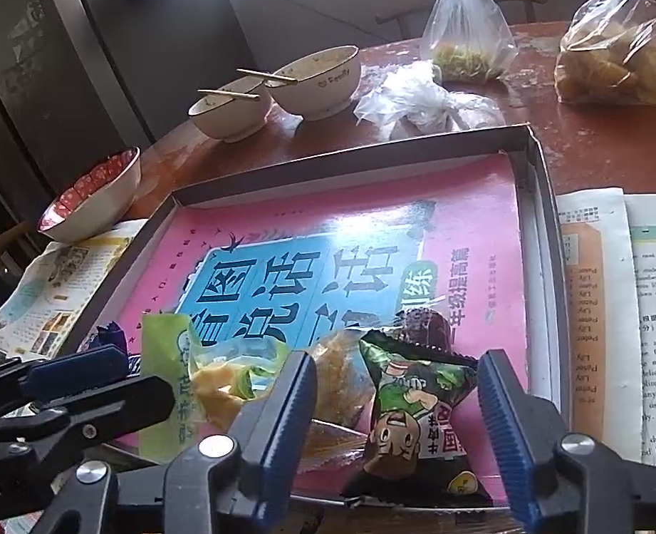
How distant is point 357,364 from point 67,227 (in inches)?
17.33

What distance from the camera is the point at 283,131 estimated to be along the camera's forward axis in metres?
0.498

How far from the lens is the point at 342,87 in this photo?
44.8 centimetres

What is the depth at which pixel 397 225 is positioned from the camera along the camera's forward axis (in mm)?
265

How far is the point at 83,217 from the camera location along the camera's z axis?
450 mm

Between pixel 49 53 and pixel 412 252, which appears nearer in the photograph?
pixel 412 252

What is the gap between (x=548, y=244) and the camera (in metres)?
0.191

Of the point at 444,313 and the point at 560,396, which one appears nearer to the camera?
the point at 560,396

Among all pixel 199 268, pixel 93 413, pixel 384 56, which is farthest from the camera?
pixel 384 56

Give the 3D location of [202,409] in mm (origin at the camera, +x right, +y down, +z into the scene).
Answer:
(-61, 67, 194)

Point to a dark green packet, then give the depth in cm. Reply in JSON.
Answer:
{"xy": [412, 412], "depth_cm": 13.0}

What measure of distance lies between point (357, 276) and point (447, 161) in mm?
102

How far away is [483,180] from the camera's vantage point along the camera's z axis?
254 millimetres

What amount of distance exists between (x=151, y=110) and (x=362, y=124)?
753mm

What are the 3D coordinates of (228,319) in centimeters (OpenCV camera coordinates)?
(-6.2, 3.2, 26.5)

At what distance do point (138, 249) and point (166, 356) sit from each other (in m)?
0.151

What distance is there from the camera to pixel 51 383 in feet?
0.591

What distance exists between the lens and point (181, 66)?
1.045m
